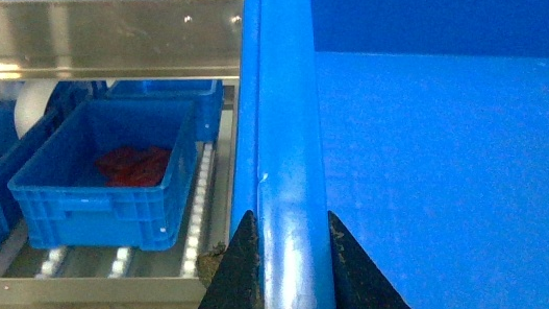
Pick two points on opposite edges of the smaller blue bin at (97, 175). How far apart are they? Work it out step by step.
Actual size ≈ 37.0 cm
Edge pixels: (15, 175), (192, 175)
Size in pixels = 192 - 15 = 177 px
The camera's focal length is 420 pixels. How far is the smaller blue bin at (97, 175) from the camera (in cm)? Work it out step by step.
Distance = focal length × actual size / size in pixels = 420 × 37.0 / 177 = 87.8 cm
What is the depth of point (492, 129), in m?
0.285
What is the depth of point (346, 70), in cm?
30.9
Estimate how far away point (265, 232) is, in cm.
8.5
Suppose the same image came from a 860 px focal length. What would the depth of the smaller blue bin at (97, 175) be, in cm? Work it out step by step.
Distance = focal length × actual size / size in pixels = 860 × 37.0 / 177 = 179.8 cm
